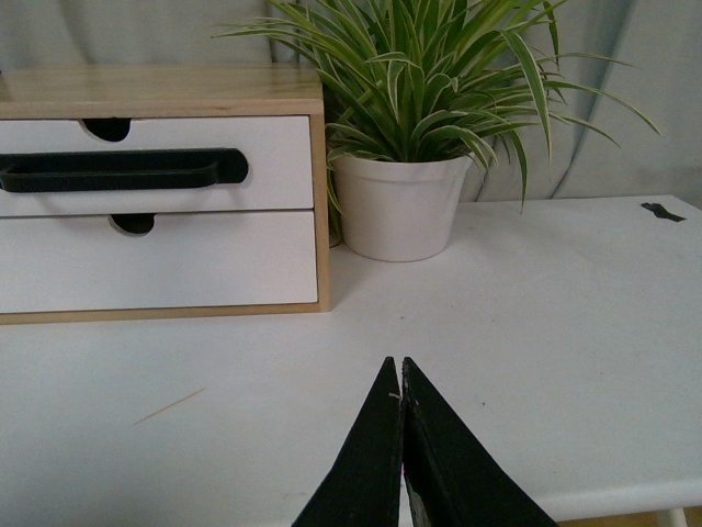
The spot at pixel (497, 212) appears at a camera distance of 67.6 centimetres.
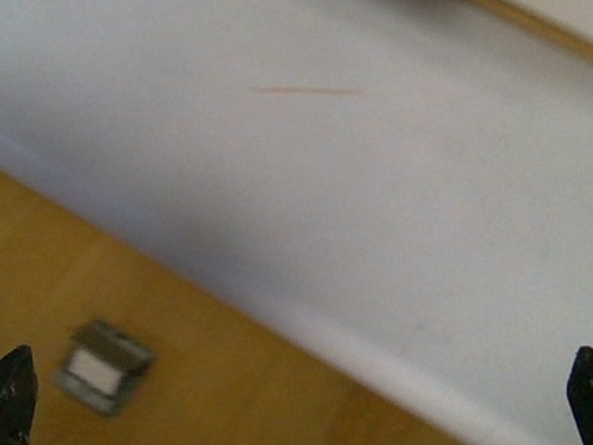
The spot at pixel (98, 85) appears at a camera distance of 30.7 centimetres.
